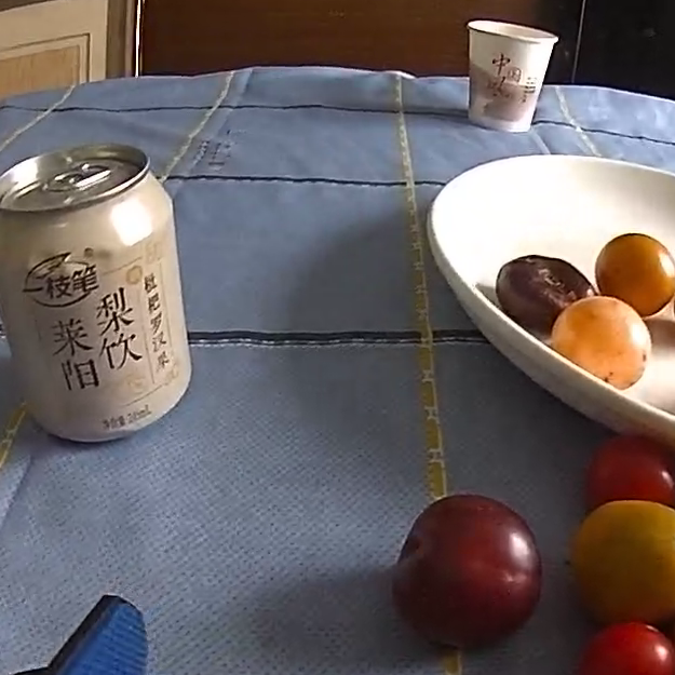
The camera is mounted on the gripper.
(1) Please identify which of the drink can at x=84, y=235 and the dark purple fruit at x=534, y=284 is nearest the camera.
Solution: drink can
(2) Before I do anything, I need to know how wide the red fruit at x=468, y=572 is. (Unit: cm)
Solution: 4
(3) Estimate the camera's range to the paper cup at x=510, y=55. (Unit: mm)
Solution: 458
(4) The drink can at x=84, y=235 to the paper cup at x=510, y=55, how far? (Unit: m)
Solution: 0.41
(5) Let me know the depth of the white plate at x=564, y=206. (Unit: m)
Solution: 0.35
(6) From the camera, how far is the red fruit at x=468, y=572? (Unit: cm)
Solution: 16
